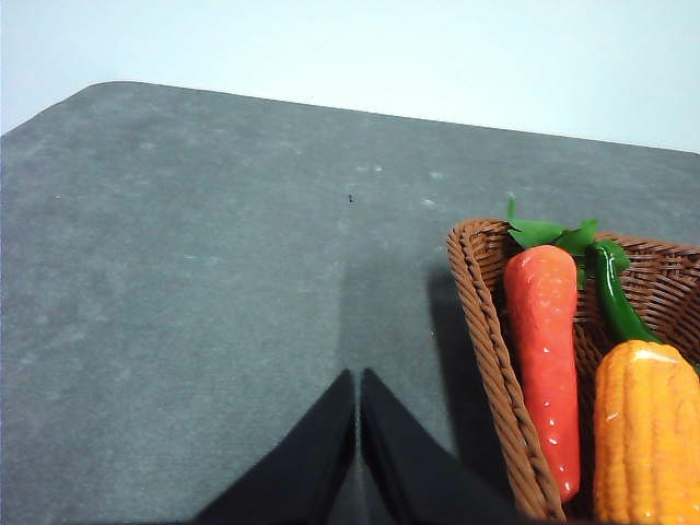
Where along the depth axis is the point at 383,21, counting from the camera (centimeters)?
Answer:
64.9 centimeters
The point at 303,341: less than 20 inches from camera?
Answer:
yes
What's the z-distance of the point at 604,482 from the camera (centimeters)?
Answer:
19.8 centimeters
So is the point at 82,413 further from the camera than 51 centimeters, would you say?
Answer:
no
